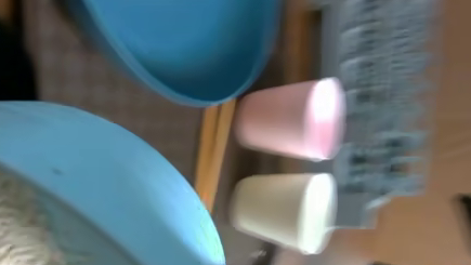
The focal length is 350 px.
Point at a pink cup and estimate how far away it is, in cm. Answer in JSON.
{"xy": [290, 115], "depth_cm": 31.0}
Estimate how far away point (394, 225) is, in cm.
97.6
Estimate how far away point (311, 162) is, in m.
0.488
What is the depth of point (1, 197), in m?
0.117
